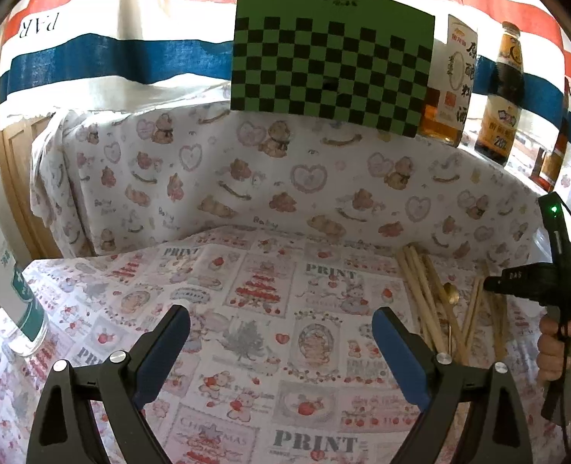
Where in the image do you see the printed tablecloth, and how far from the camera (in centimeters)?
(265, 293), 20.8 centimeters

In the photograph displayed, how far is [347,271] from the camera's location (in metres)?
0.242

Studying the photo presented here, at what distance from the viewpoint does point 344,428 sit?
0.110m

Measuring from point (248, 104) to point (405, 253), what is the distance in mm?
247

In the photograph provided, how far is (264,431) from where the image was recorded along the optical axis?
10.7 cm

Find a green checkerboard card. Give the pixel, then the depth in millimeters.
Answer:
[330,59], 155 millimeters

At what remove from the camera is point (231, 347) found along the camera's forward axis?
0.517 ft

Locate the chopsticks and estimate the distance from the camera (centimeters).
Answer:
[426,293], 21.3 centimeters

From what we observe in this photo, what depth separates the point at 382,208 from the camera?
0.248 metres

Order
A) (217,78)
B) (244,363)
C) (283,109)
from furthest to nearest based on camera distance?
(217,78) → (283,109) → (244,363)

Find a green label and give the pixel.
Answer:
(0, 285)

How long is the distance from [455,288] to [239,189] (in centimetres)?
26.9

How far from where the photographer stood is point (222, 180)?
24.8cm

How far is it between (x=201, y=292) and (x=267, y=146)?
152 millimetres

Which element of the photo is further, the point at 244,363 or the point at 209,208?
the point at 209,208

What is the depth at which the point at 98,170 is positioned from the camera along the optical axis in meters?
0.254

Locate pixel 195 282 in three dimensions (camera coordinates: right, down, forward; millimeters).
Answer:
(-85, 48, 208)

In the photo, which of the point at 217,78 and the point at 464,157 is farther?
the point at 217,78

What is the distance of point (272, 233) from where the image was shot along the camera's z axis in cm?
28.4

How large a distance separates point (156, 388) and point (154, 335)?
0.072 feet

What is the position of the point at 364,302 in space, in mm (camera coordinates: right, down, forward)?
(75, 66, 208)
